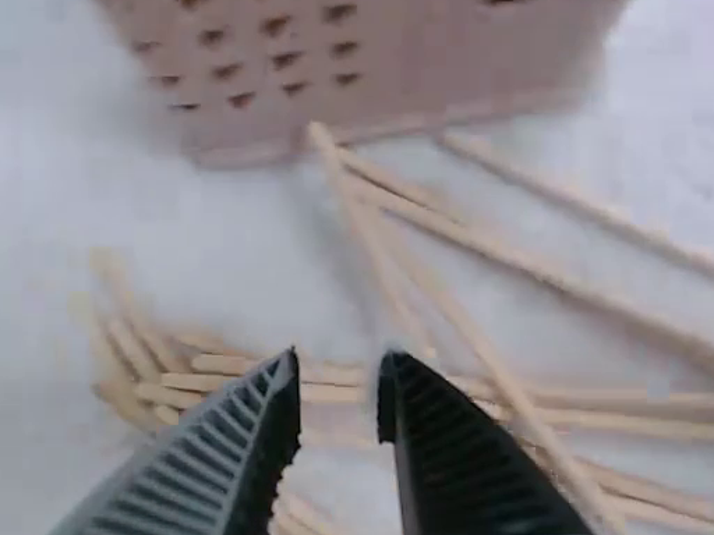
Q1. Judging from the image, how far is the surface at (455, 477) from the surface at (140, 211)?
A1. 166 millimeters

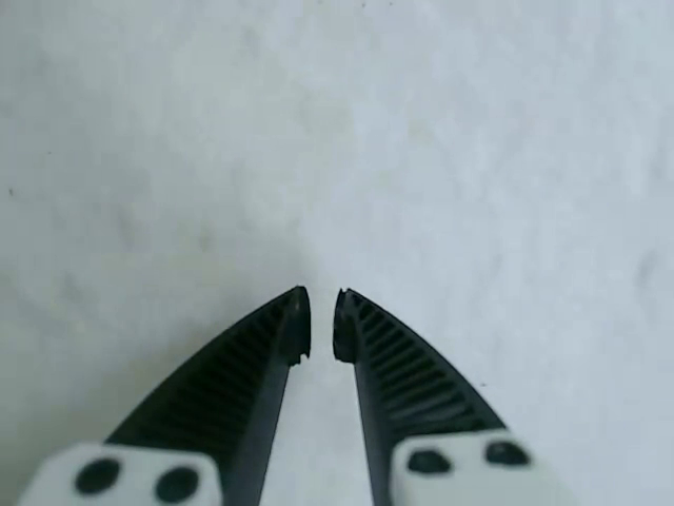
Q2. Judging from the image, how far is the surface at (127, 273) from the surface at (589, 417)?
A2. 174 millimeters

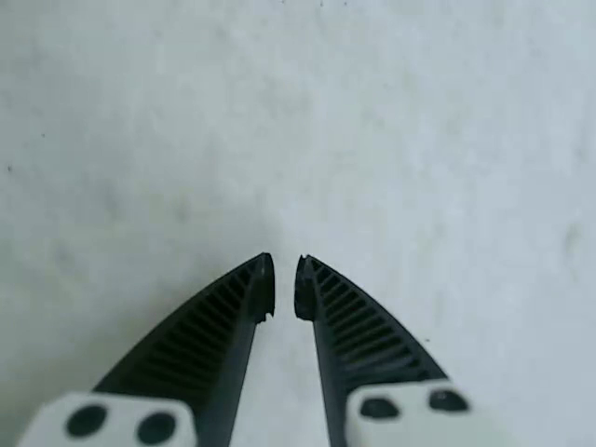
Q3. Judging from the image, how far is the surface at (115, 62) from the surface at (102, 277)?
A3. 76 millimeters

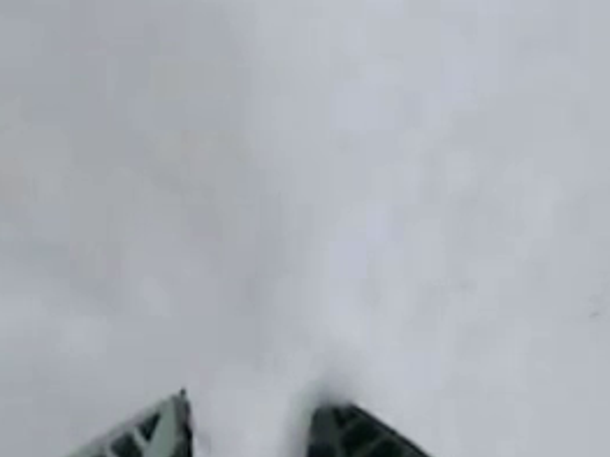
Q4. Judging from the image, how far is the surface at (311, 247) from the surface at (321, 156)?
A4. 12 millimeters

